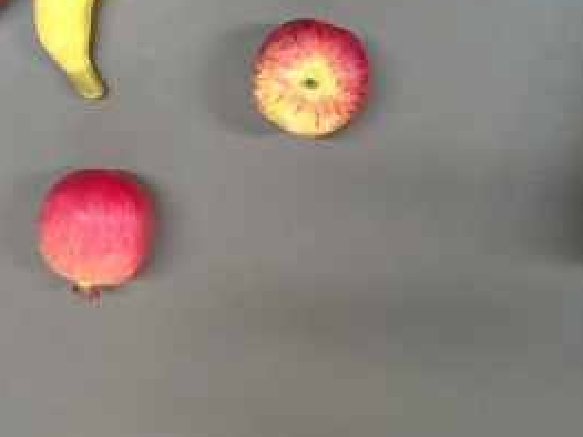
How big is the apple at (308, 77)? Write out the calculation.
True size ≈ 7.2 cm
Edge pixels: (256, 60), (366, 97)
Size in the image = √((366 − 256)² + (97 − 60)²) = 116 px
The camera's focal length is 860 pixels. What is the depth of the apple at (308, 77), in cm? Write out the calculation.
Depth = focal length × true size ÷ size in the image = 860 × 7.2 ÷ 116 = 53.4 cm
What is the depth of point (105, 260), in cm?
55.7
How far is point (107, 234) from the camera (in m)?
0.553
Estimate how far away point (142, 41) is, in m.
0.590
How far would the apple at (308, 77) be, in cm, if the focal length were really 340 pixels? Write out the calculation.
Depth = focal length × true size ÷ size in the image = 340 × 7.2 ÷ 116 = 21.1 cm
